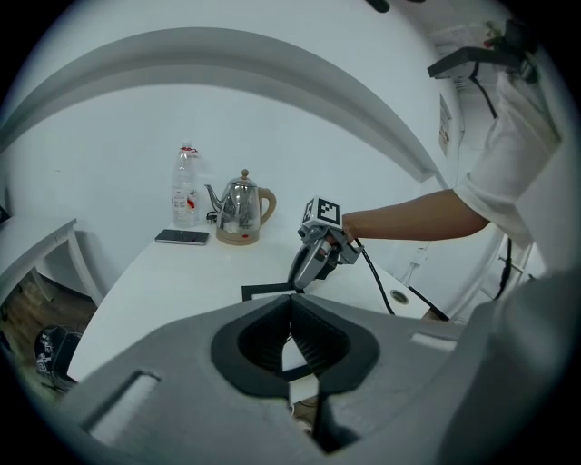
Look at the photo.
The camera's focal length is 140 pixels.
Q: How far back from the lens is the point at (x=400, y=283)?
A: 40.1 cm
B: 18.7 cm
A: A
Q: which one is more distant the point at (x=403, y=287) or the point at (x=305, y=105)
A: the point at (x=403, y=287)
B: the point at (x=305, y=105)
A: B
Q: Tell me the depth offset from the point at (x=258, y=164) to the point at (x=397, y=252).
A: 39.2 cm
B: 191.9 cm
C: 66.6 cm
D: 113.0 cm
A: C
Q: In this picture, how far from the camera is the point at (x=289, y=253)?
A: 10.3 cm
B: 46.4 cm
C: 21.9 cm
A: B
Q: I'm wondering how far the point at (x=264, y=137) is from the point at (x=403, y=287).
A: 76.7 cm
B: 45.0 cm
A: A
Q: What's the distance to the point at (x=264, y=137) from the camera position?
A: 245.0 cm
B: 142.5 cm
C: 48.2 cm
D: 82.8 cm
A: C
